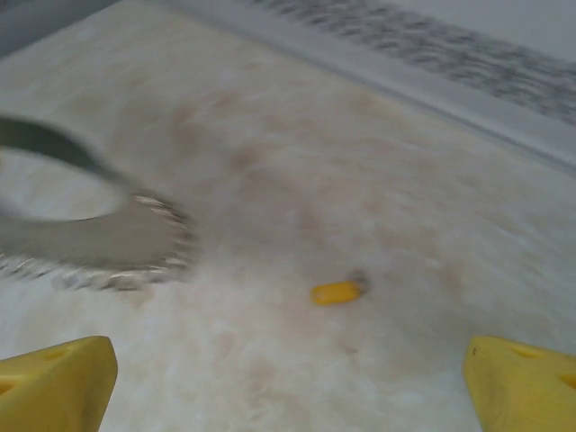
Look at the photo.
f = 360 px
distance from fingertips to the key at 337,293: 260 millimetres.
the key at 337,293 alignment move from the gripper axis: 48 millimetres to the right and 143 millimetres down.
